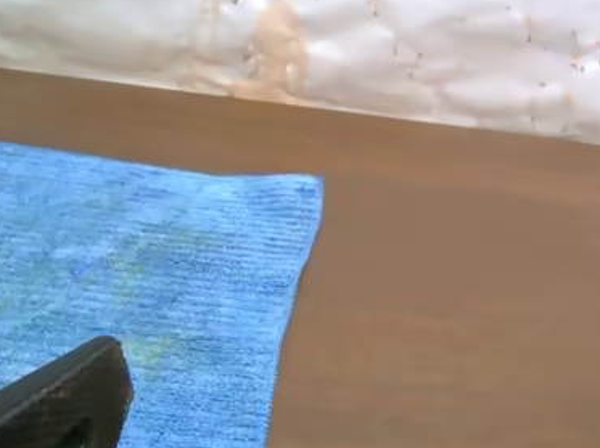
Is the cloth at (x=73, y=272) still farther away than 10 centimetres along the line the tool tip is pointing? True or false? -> True.
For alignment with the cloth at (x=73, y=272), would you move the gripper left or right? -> Easy: left.
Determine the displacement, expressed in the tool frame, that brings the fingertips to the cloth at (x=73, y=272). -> Move the gripper 20.6 centimetres left, 13.4 centimetres down and 19.4 centimetres forward.
